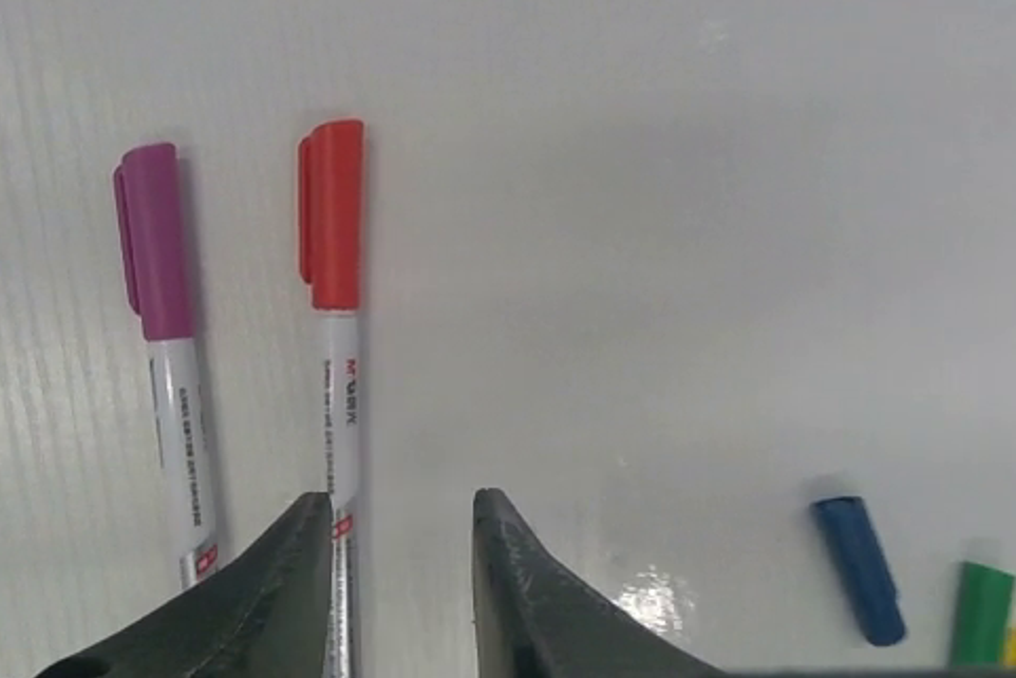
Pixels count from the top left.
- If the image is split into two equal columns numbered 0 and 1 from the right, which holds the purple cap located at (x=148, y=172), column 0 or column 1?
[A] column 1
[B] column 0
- A
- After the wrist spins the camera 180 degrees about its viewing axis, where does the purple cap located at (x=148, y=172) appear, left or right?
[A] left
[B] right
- B
